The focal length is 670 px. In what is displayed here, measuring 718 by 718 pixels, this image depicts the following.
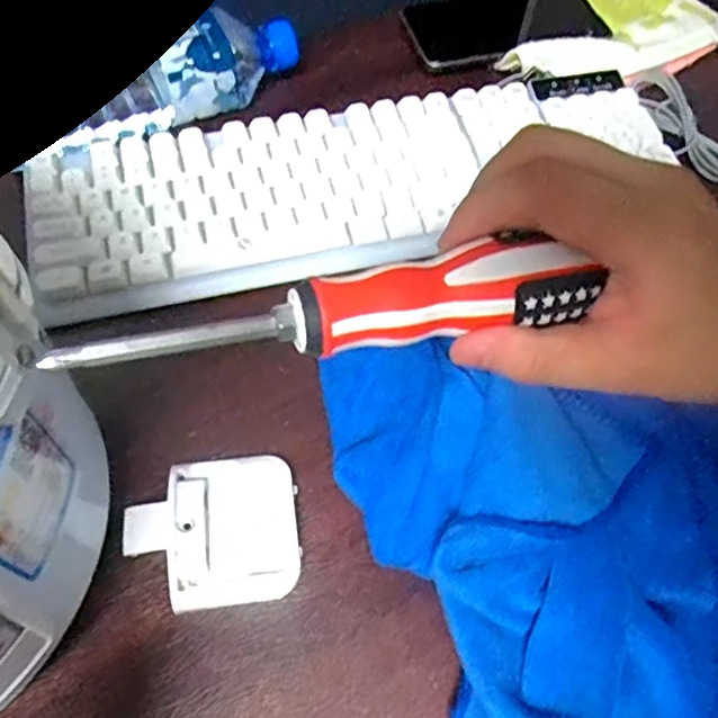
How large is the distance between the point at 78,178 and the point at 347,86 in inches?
8.84

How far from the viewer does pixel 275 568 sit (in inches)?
12.46

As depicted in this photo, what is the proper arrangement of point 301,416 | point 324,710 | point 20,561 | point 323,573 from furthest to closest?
point 301,416, point 323,573, point 324,710, point 20,561

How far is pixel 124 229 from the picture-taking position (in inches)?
15.83

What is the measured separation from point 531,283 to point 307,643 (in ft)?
0.651

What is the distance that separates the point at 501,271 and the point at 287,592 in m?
0.191

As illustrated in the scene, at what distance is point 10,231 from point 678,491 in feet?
1.414

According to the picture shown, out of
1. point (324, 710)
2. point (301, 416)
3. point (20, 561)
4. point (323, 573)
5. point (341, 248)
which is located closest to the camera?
point (20, 561)

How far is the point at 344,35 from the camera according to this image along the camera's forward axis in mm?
522

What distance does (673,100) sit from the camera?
503 millimetres

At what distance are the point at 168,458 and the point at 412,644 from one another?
6.10 inches

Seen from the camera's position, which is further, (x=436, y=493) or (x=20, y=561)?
(x=436, y=493)

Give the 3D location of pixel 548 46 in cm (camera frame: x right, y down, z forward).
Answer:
(14.5, -23.9, 51.3)

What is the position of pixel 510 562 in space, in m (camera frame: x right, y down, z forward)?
(0.067, 0.090, 0.296)

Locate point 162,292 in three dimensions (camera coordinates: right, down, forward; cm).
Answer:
(-11.5, -3.9, 39.2)

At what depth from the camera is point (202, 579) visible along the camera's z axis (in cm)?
31.0

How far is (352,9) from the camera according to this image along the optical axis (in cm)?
51.8

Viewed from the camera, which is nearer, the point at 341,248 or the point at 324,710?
the point at 324,710

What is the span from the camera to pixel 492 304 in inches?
8.18

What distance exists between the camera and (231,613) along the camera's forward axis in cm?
31.3

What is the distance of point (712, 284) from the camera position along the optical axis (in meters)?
0.207

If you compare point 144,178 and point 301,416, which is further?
point 144,178

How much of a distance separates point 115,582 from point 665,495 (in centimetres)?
27.2
